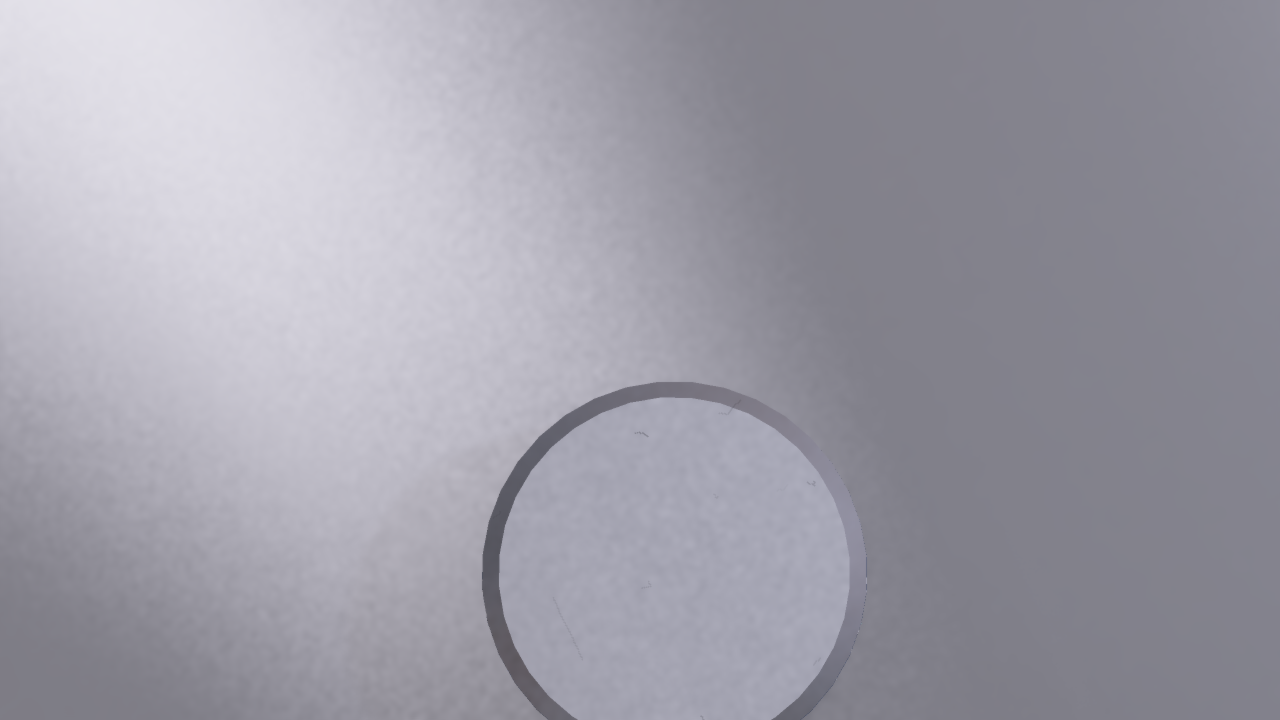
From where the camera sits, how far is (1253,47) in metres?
0.672

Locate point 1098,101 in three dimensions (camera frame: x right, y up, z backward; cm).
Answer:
(10.8, 6.1, -67.1)

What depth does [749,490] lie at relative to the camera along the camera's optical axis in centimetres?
62.6

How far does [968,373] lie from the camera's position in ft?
2.176

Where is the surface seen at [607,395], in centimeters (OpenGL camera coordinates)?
(-0.7, -0.8, -63.2)

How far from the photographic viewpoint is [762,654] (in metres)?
0.621

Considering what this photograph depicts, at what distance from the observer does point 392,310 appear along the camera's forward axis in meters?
0.667

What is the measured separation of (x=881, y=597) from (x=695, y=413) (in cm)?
6.8

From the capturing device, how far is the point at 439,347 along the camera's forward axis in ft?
2.185

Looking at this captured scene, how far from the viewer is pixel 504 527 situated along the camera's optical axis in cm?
62.5

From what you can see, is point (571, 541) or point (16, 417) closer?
point (571, 541)

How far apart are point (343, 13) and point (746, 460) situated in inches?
5.87

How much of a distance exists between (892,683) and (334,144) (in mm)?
182

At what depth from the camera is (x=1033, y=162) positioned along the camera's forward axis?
669mm

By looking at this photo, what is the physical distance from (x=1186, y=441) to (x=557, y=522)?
150 millimetres

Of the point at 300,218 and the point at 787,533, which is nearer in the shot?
the point at 787,533
